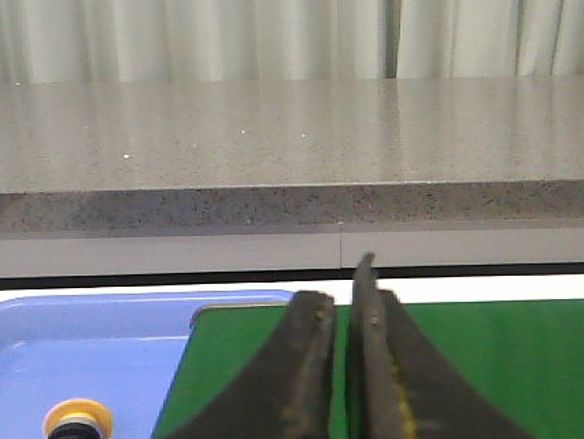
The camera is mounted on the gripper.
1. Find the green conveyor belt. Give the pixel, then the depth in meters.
(566, 365), 0.369 metres
